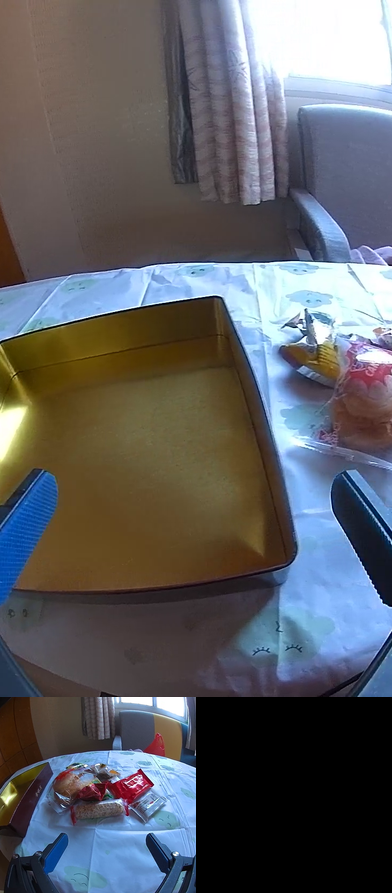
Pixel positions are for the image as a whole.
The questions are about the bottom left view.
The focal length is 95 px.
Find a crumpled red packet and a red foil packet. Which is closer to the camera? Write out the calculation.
Crumpled red packet: at (92, 792), depth ≈ 17.0 cm
Red foil packet: at (132, 785), depth ≈ 21.7 cm
Compare the depths: 17.0 < 21.7
Answer: crumpled red packet
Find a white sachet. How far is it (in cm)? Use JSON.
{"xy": [149, 805], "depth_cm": 18.3}
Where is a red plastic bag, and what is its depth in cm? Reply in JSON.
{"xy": [155, 746], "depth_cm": 53.4}
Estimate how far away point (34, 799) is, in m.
0.203
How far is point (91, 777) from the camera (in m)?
0.209
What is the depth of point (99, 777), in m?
0.263
